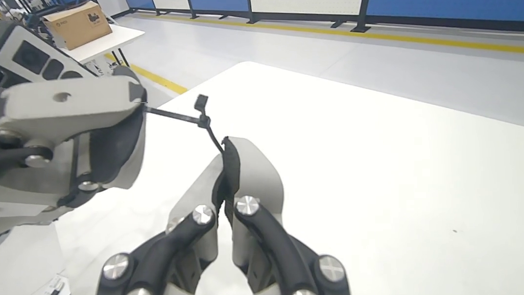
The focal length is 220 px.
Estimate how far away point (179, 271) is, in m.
0.073
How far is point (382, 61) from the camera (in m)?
1.660
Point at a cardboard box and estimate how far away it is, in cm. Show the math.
Position in the image: (75, 27)
Edge pixels: (53, 35), (102, 13)
Span in the image = √((102 - 53)² + (35 - 13)²) = 54 px
Physical span ≈ 34.0 cm
Distance from the camera = focal length × physical span / span in the image = 220 × 34.0 / 54 = 138.5 cm
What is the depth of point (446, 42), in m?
1.632
